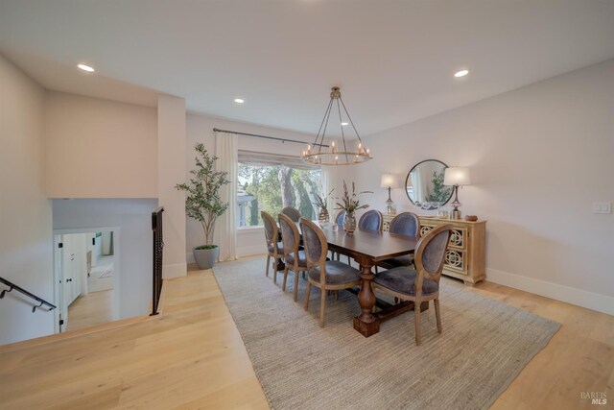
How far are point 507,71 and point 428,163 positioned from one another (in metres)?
1.65

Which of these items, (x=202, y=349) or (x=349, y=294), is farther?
(x=349, y=294)

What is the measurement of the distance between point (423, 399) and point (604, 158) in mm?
3136

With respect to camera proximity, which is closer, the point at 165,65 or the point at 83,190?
the point at 165,65

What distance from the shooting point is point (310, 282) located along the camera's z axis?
227 centimetres

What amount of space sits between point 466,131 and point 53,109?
6154 mm

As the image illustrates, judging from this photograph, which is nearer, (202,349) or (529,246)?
(202,349)

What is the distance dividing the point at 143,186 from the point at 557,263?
5960mm

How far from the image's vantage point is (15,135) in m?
2.49

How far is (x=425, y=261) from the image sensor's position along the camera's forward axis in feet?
5.93

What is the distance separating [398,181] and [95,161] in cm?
527

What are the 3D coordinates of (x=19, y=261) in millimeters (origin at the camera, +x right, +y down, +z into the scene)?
(-3270, 644, 2518)

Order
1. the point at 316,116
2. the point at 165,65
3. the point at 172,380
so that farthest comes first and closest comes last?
the point at 316,116, the point at 165,65, the point at 172,380

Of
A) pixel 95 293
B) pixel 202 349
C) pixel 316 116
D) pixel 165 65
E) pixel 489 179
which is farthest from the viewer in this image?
pixel 95 293

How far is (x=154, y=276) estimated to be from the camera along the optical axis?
229cm

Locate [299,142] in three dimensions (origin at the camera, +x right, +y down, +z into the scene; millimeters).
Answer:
(-163, -1413, 5012)

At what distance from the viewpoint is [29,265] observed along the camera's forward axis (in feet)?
8.80

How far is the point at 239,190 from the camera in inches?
182

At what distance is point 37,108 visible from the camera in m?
2.94

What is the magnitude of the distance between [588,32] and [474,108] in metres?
1.44

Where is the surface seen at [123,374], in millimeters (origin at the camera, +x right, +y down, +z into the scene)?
(-1274, 1178, 1534)

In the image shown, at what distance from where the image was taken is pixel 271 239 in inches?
127

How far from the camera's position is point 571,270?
2566 mm
